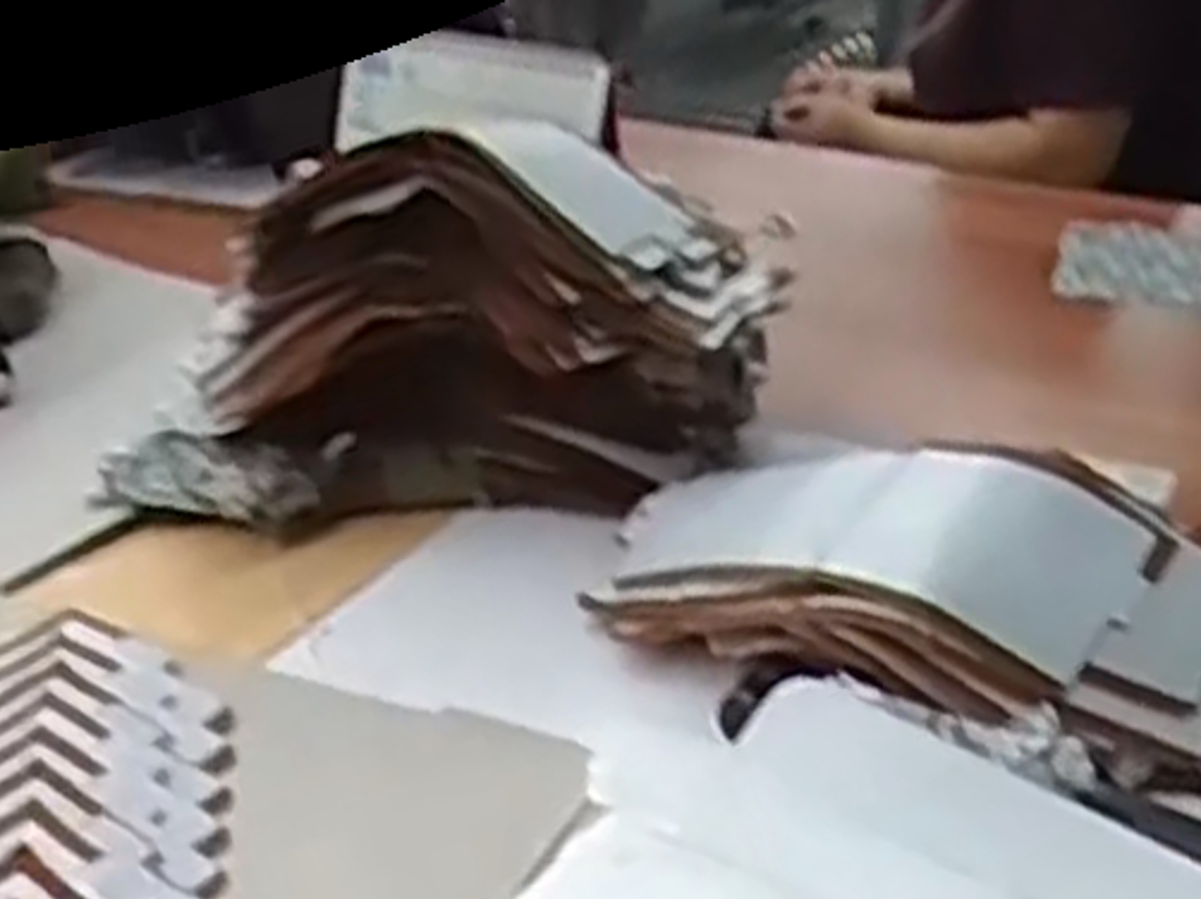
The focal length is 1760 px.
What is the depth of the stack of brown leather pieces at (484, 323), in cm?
89.8
